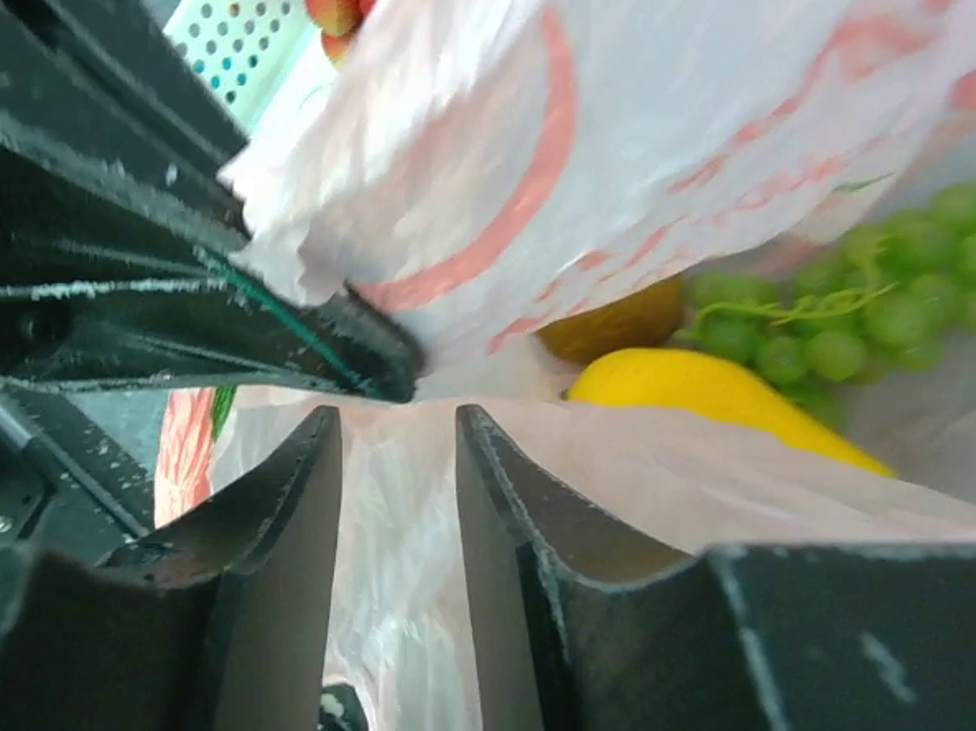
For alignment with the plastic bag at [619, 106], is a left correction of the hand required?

No

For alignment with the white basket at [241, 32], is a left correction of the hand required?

Yes

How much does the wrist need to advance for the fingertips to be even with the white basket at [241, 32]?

36.4 cm.

